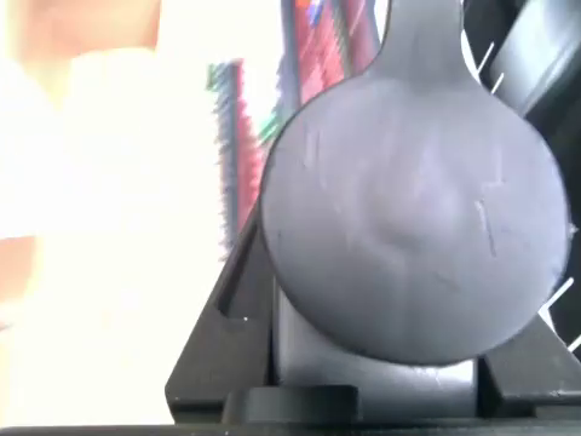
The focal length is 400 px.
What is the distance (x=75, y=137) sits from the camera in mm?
730

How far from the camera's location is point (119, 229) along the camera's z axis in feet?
2.141

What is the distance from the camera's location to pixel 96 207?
0.664 m

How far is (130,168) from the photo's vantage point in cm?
70.9

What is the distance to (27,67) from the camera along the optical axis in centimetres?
64.6
